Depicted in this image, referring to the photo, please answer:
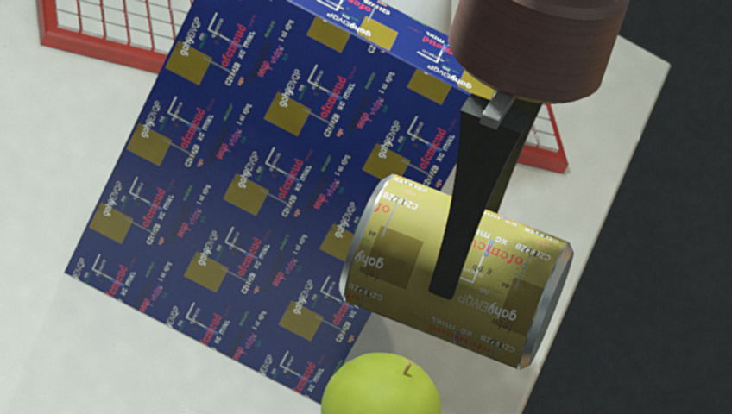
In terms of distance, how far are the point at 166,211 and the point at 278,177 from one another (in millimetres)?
86

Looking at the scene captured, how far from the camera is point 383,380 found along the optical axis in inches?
76.09

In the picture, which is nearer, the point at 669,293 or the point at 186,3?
the point at 186,3

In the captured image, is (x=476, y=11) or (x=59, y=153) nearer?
(x=476, y=11)

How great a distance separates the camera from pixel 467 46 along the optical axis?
4.943ft

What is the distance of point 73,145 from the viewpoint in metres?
2.107

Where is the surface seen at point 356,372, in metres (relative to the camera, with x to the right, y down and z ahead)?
(-0.006, 0.108, 1.941)

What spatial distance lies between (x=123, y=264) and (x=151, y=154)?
0.092 m

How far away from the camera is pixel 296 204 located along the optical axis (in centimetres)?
192.3

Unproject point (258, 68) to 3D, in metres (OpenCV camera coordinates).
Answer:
(-0.068, -0.087, 1.875)

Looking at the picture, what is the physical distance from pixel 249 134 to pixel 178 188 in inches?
2.70

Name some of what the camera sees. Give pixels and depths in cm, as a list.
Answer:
- can (489, 286): 156.7 cm

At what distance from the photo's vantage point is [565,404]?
3406mm

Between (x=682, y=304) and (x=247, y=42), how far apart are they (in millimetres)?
1859

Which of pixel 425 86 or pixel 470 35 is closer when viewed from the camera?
pixel 470 35

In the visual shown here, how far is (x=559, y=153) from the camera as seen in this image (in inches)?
91.78

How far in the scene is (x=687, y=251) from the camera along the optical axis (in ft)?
12.294

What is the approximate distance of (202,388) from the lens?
1.966 metres
